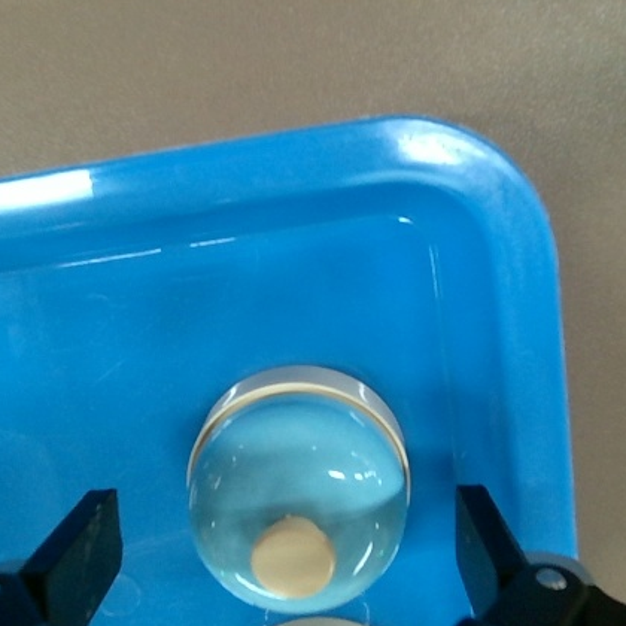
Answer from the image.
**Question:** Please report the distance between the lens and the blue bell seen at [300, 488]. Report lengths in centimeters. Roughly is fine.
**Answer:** Somewhere near 14 cm.

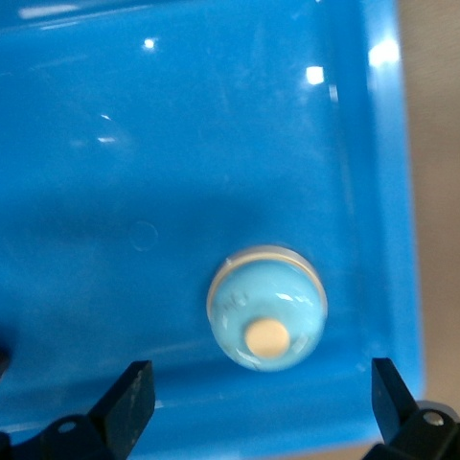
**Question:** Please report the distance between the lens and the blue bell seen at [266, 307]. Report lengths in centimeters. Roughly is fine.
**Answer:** Somewhere near 18 cm.

